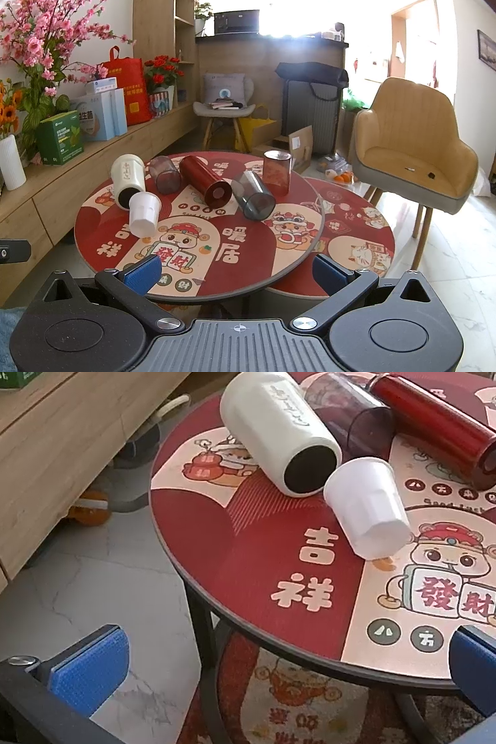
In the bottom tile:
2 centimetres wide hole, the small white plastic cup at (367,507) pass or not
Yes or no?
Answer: no
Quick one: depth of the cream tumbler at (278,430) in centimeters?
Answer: about 45.6 centimetres
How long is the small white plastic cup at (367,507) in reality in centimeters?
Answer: about 8.7 centimetres
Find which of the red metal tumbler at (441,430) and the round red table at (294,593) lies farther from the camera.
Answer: the red metal tumbler
